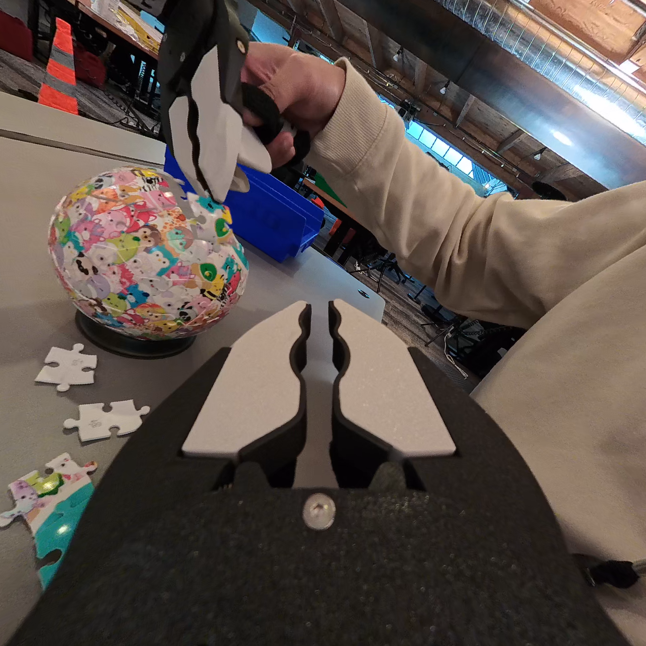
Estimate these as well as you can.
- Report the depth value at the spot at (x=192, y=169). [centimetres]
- 18.2 centimetres
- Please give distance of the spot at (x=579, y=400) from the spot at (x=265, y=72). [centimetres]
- 38.7 centimetres
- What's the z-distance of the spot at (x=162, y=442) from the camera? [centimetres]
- 6.4 centimetres
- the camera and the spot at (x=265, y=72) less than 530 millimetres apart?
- yes
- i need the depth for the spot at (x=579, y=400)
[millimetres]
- 245 millimetres
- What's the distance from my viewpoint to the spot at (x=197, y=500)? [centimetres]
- 5.1 centimetres
